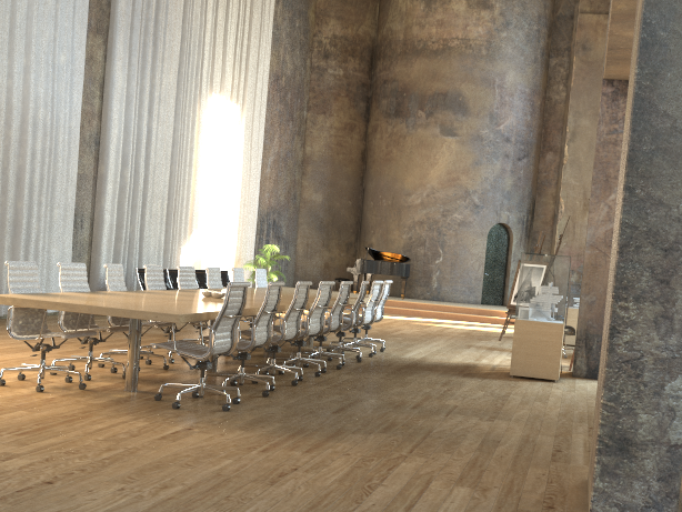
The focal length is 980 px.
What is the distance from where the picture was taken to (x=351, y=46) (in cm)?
2824

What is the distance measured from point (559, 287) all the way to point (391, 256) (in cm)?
2701

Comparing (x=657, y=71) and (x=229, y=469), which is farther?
(x=229, y=469)

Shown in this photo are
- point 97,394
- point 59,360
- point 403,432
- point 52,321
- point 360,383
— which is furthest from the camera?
point 52,321

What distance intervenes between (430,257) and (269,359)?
1631cm

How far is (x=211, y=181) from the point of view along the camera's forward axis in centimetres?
2080

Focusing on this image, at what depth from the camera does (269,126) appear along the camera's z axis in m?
24.7

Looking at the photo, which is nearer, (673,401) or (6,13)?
(673,401)

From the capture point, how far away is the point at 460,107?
26.5 metres

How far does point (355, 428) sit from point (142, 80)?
1152 cm

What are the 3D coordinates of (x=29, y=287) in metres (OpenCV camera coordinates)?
(-2.62, 0.27, 8.33)

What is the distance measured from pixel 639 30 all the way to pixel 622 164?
82 centimetres

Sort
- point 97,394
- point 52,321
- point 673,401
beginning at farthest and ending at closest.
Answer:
point 52,321, point 97,394, point 673,401

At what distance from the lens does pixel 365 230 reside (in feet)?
92.5

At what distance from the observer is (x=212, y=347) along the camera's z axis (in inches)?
299

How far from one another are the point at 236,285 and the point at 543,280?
1925 inches

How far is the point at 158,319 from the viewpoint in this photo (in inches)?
288

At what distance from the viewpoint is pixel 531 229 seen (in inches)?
1092

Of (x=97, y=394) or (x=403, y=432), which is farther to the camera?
(x=97, y=394)

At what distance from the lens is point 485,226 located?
1047 inches

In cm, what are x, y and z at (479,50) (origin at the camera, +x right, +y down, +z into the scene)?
(372, -549, 2651)

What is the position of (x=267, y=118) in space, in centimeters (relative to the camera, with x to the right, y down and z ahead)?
(-181, -338, 2447)

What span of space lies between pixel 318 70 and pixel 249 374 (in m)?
20.0
